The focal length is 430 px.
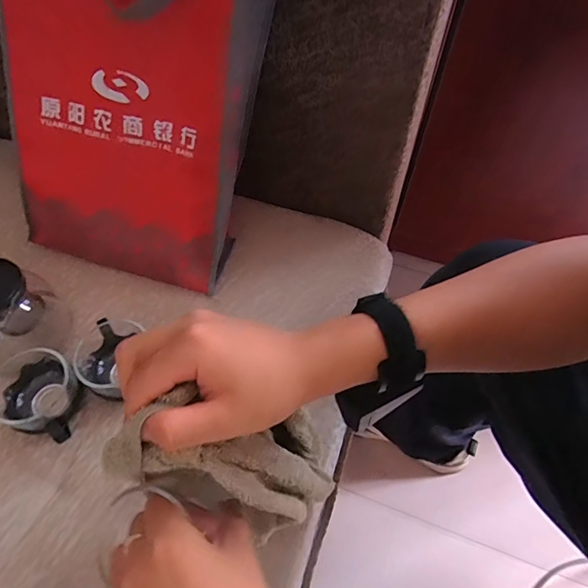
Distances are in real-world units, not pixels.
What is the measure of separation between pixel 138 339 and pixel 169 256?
25.9 centimetres

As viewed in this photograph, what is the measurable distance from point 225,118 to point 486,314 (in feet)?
1.083

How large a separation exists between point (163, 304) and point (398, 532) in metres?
0.582

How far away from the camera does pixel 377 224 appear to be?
0.641 m

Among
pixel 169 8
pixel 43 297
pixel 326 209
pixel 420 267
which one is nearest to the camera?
pixel 169 8

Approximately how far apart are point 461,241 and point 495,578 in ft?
2.219

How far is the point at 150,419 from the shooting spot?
26.1cm

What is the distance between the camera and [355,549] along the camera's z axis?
30.29 inches

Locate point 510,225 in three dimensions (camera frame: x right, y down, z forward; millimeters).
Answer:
(504, -162, 1001)

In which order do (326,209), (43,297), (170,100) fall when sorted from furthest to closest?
(326,209)
(43,297)
(170,100)

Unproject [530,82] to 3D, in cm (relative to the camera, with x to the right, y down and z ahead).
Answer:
(37.4, -33.6, 66.5)

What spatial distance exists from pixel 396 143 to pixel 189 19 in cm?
27.6

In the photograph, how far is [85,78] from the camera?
1.494ft

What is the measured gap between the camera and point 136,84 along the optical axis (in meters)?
0.450

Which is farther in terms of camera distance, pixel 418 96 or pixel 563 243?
pixel 418 96

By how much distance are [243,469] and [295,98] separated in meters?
0.427

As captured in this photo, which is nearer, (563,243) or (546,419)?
(563,243)

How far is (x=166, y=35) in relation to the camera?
0.421 metres

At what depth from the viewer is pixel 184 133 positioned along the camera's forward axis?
18.59 inches

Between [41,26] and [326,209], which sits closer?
[41,26]

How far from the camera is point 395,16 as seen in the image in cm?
43.6

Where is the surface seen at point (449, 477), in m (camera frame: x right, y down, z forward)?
(0.282, 0.333, 0.809)

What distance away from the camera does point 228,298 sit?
0.550m
